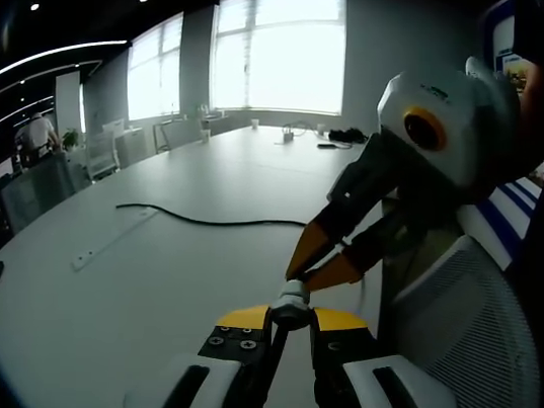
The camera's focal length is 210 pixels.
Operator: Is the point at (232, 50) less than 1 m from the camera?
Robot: no
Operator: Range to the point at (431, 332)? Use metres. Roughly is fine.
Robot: 0.2 m
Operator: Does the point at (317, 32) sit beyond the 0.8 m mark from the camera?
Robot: yes
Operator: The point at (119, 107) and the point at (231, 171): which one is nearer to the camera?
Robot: the point at (231, 171)
